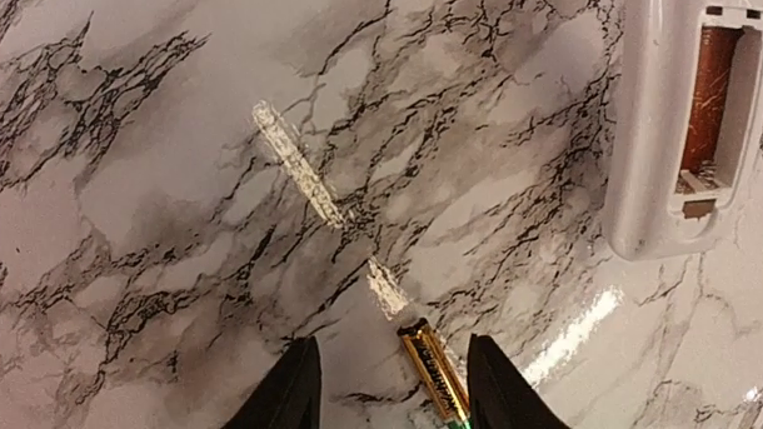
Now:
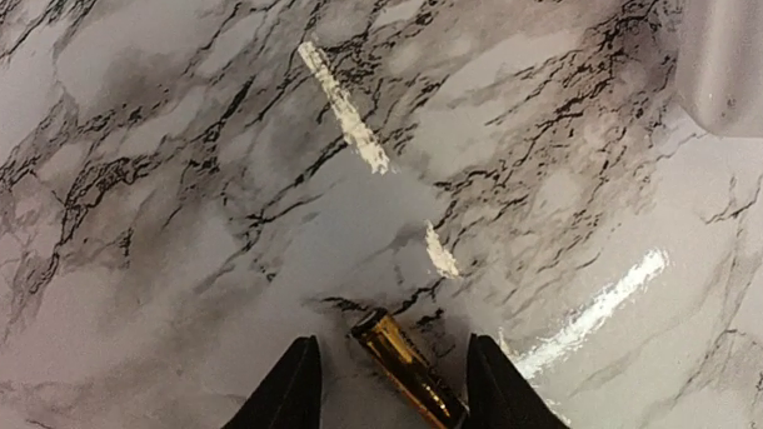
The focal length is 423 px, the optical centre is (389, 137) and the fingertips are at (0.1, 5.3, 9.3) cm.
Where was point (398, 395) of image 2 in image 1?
out of view
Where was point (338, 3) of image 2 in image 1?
[341, 159]
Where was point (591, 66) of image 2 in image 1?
[544, 198]
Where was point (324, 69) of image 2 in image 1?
[334, 218]
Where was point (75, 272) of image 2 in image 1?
[123, 386]
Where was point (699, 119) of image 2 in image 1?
[618, 252]
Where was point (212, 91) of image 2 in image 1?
[239, 237]
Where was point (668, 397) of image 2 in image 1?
out of view
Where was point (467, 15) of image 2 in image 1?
[446, 166]
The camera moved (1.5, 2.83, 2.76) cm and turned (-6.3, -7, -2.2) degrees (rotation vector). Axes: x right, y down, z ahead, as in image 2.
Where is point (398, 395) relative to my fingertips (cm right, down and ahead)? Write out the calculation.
In image 1: out of view, so can't triangulate
Estimated depth ≈ 9.4 cm
Right of the camera ≈ 0.2 cm
Down from the camera ≈ 6.6 cm
From the fingertips = (right, down, depth) - fingertips = (0.2, 6.6, 9.4) - (0.1, 5.3, 9.3) = (0.1, 1.3, 0.1) cm
Between the fingers? maybe
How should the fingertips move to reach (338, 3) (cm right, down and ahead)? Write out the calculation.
In image 1: (341, 159)
Lens distortion: small
Corrected for the turn = (341, 159) rotated by (6.3, 7, 2.2) degrees = (393, 112)
Parallax in y = 112 - 3 = 109 px
Pixels from centre = 112 - 137 = -25 px
Depth = (focal length * move down - pixels from centre * move ahead) / parallax = (423 * 2.83 - (-25) * 2.76) / 109 = (1197.09 - (-69)) / 109 = 1266.09 / 109 = 11.6 cm
Right of the camera ≈ -1.5 cm
Down from the camera ≈ -3.9 cm
From the fingertips = (right, down, depth) - fingertips = (-1.5, -3.9, 11.6) - (0.1, 5.3, 9.3) = (-1.6, -9.2, 2.3) cm
Between the fingers? no
